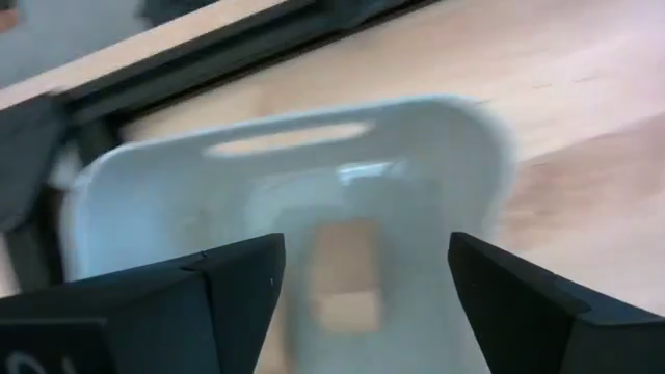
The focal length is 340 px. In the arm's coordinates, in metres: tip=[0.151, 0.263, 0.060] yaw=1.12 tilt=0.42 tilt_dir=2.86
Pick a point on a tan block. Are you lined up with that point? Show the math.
Tan block: pixel (348, 274)
Going straight down, the gripper lands at: (365, 235)
Offset right in the image ≈ -0.009 m
Offset up in the image ≈ -0.021 m
Image right, in the arm's axes = (cos(yaw), sin(yaw)) = (cos(1.12), sin(1.12)) = (0.436, 0.900)
Image up, in the arm's axes = (-sin(yaw), cos(yaw)) = (-0.900, 0.436)
Move = offset right × image right + offset up × image up = -0.009 × (0.436, 0.900) + (-0.021) × (-0.900, 0.436) = (0.015, -0.017) m
New position = tip + move = (0.151, 0.263) + (0.015, -0.017) = (0.166, 0.246) m
Distance to move = √(0.015² + (-0.017)²) = 0.023 m
Lined up (within 0.02 m)? 0.023 ≥ 0.02, so no
